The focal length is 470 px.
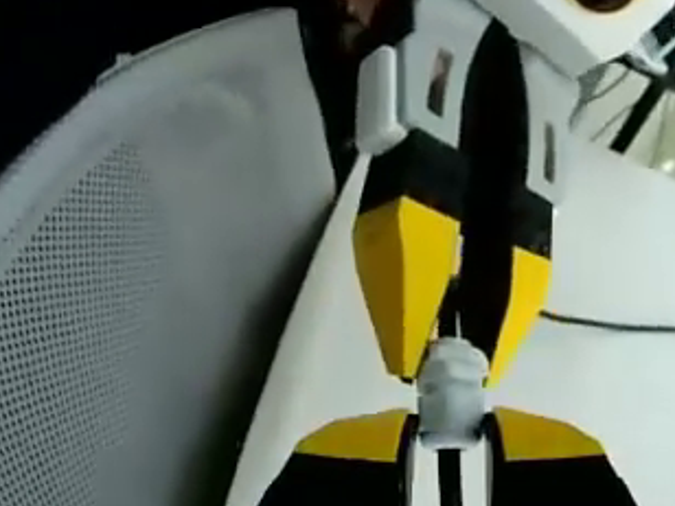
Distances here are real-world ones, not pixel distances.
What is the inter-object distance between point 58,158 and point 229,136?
127mm

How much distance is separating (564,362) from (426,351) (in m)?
0.27

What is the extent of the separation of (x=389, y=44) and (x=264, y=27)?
0.623 ft

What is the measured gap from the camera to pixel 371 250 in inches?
4.95

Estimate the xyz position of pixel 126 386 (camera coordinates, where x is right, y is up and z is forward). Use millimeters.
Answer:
(-121, -77, 236)

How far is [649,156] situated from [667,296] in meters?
2.37

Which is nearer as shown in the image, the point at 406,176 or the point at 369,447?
the point at 369,447

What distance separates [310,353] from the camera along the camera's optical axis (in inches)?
12.10

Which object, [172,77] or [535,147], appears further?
[172,77]

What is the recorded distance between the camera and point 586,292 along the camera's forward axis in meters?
0.39

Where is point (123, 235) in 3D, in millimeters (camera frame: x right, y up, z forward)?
(-118, 6, 236)

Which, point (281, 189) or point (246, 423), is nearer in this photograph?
point (246, 423)

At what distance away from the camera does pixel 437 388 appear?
0.12 meters

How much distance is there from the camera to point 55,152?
0.19m

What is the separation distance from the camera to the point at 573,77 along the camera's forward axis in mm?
155

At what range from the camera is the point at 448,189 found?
12.5 centimetres

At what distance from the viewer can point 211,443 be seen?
0.27m
